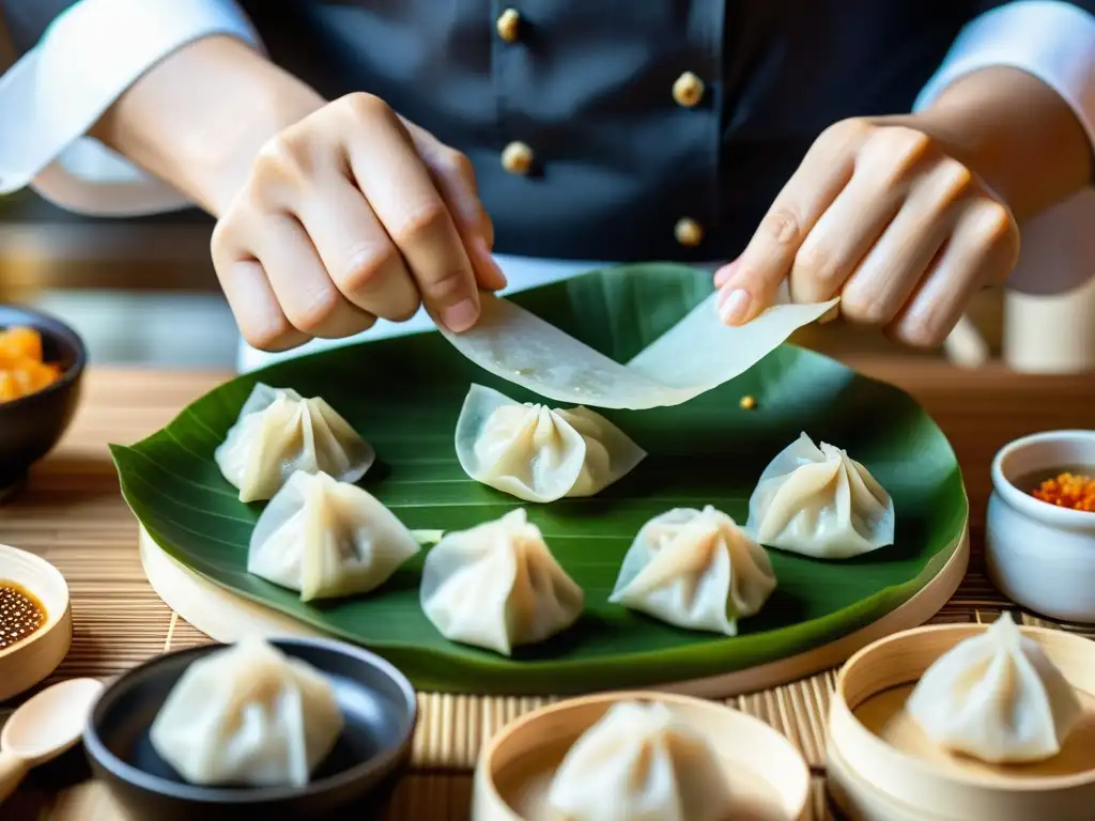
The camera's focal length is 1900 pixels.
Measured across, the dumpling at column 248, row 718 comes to 5.1 cm.
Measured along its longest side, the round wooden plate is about 24.7 cm.
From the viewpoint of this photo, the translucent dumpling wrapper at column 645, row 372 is 72.2 cm away.
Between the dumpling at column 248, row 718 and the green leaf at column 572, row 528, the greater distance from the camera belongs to the green leaf.
